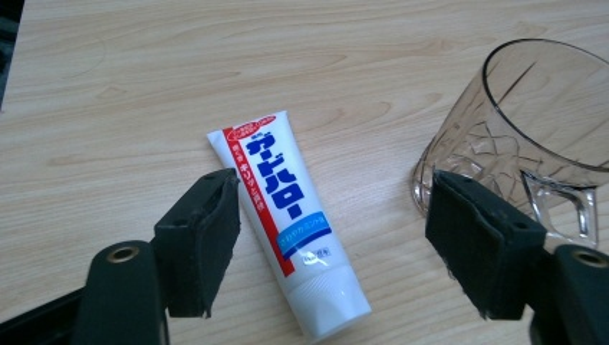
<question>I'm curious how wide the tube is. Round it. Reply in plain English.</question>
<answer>I'd estimate 4 cm.</answer>
